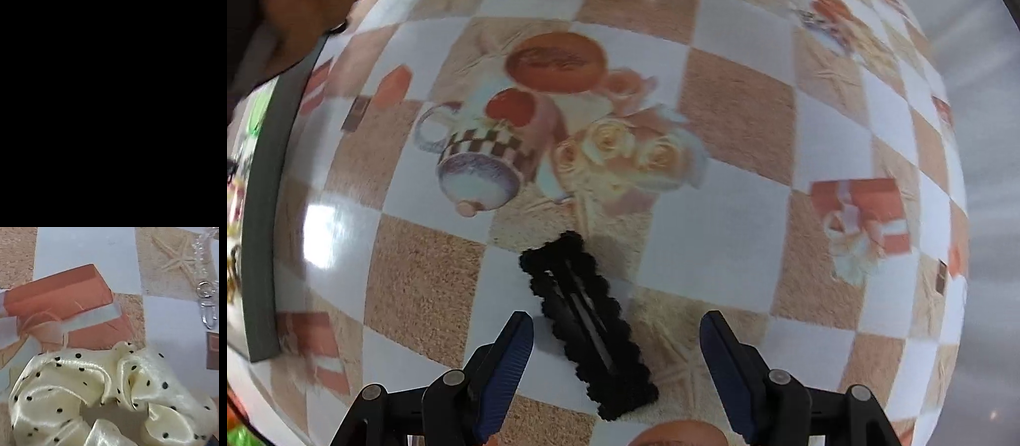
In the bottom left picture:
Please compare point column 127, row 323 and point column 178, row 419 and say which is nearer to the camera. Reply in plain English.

I'd say point column 178, row 419.

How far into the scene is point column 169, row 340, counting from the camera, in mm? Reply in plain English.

Somewhere near 152 mm.

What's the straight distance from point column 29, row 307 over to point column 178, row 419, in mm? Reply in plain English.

About 97 mm.

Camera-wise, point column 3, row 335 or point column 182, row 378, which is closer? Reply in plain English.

Point column 3, row 335 is the nearer one.

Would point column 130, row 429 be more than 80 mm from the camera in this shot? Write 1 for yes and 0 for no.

1

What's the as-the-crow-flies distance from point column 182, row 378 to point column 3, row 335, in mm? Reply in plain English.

Roughly 108 mm in a straight line.

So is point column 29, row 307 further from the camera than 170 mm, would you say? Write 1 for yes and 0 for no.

0

